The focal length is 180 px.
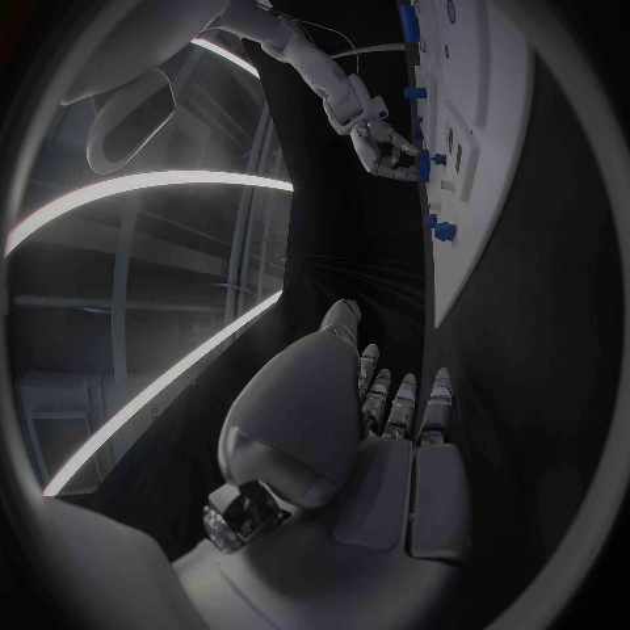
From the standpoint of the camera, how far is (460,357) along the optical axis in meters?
0.12

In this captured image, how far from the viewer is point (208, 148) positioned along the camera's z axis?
77.65 inches

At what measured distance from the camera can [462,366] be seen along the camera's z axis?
10.7cm

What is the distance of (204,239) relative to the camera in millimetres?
2020

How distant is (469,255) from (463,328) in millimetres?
46

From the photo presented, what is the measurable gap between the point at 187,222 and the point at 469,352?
259.2cm

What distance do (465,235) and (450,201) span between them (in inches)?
2.06

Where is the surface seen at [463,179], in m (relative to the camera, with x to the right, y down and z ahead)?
(0.101, -0.076, 0.086)

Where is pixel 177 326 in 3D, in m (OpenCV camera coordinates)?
(-1.739, 0.100, 1.838)

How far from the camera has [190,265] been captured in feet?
5.94

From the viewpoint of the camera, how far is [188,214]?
177.7 centimetres

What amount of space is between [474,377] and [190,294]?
2518 mm

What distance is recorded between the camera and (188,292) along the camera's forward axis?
189.9cm

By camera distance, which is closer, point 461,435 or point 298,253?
point 461,435

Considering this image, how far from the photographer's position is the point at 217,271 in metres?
2.14

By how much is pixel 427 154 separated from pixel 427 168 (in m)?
0.02

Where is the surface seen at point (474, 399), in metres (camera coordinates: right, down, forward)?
(0.094, 0.040, 0.080)

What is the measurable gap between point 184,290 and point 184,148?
1628mm

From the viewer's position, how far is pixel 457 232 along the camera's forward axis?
0.398 ft
